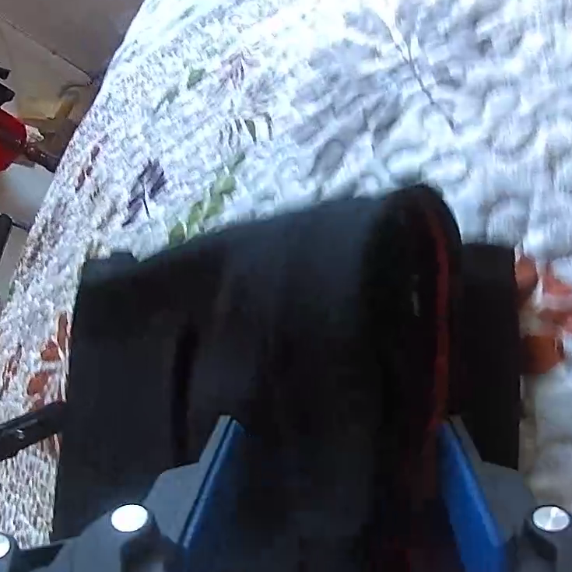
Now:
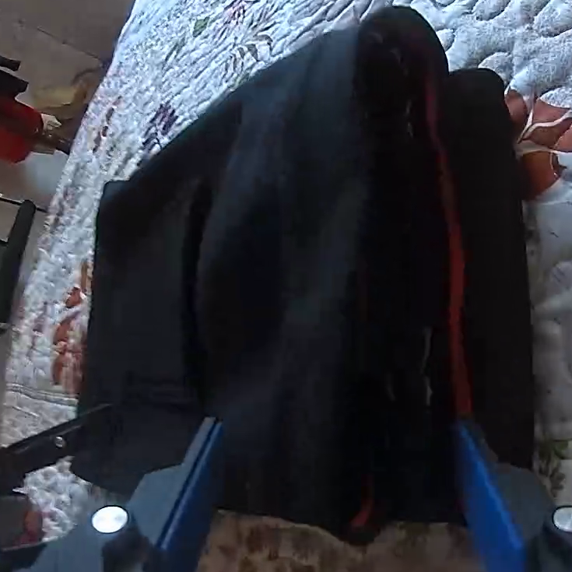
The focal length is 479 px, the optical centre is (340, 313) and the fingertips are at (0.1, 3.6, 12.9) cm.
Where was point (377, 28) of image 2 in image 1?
[390, 206]
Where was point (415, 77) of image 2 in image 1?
[424, 252]
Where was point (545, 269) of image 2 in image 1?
[537, 448]
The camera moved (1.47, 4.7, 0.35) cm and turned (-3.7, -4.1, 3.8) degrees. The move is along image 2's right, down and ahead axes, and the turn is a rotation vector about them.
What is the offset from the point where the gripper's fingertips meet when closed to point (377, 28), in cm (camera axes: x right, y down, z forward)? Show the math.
Match in image 1: (390, 206)
Lens distortion: too large to triangulate
Estimated depth: about 13.1 cm
Right of the camera: about 1.2 cm
Down from the camera: about -8.9 cm
Offset = (right, down, depth) - fingertips = (1.2, -8.9, 13.1) - (0.1, 3.6, 12.9) = (1.1, -12.5, 0.2) cm
Is that point where the fingertips would close? no
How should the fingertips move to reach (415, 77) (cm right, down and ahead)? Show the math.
Match in image 1: (424, 252)
Lens distortion: too large to triangulate
Estimated depth: about 13.6 cm
Right of the camera: about 2.4 cm
Down from the camera: about -7.4 cm
Offset = (right, down, depth) - fingertips = (2.4, -7.4, 13.6) - (0.1, 3.6, 12.9) = (2.3, -11.0, 0.7) cm
Is that point where the fingertips would close? no
